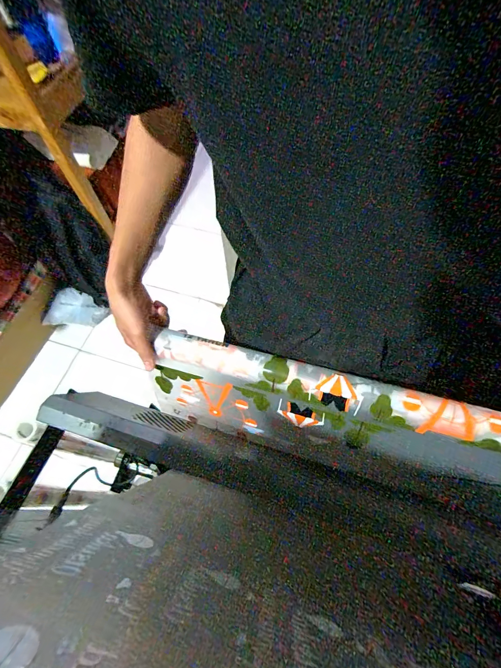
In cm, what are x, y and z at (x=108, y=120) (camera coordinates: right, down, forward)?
(-51.6, -77.7, 115.5)

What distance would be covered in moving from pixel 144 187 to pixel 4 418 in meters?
1.225

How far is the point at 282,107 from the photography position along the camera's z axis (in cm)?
40.1

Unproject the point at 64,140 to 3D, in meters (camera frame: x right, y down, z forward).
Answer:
(-0.590, -0.614, 1.003)

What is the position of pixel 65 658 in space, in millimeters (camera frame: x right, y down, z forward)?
(-122, 215, 209)

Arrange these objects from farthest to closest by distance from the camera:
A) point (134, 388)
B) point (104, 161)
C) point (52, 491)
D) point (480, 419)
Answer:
point (134, 388) → point (104, 161) → point (52, 491) → point (480, 419)

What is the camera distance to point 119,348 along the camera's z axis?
1484mm

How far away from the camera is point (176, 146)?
0.400m

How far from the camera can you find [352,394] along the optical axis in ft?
1.398

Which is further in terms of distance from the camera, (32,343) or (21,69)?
(32,343)

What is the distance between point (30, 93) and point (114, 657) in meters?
1.196

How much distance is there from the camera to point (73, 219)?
124.5cm

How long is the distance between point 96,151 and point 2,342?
2.558ft

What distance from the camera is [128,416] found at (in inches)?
21.80

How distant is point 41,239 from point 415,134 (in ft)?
4.130

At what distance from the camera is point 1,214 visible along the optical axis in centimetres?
107.6

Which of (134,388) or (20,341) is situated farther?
(134,388)

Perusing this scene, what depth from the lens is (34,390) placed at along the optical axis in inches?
49.79

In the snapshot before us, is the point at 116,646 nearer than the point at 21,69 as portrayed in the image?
Yes

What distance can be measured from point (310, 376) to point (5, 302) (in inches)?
48.07

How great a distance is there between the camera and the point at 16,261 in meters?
1.125

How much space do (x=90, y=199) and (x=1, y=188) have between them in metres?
0.301

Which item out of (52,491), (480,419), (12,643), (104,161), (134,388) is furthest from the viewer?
(134,388)
